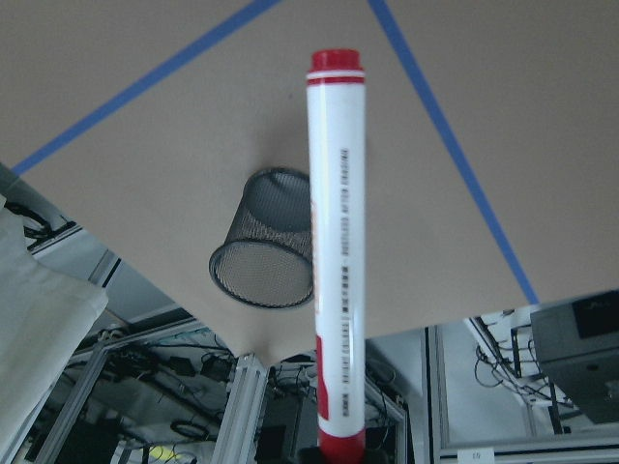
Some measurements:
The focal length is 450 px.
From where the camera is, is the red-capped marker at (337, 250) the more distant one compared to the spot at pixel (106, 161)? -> No
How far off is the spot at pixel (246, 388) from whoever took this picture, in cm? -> Somewhere near 62cm.
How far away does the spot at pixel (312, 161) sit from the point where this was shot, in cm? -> About 11cm.
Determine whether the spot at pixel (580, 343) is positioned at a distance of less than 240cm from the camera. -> Yes
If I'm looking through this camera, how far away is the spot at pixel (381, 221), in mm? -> The spot at pixel (381, 221) sits about 441mm away.
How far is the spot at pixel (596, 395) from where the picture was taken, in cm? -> The camera is 148cm from the spot at pixel (596, 395).
